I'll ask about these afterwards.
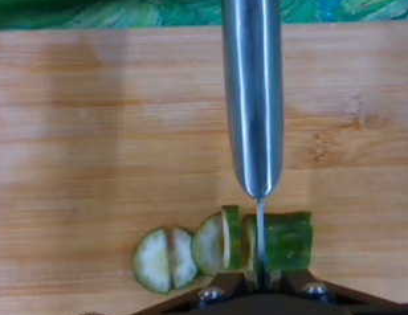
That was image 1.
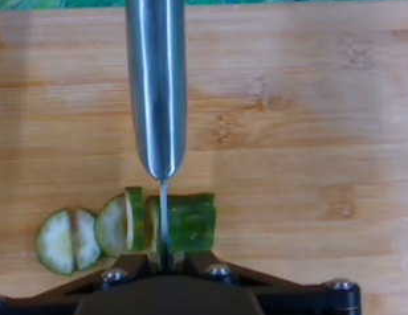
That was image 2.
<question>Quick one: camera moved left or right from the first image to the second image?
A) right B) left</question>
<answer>A</answer>
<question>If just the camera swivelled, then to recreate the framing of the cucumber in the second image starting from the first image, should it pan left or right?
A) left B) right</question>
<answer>B</answer>
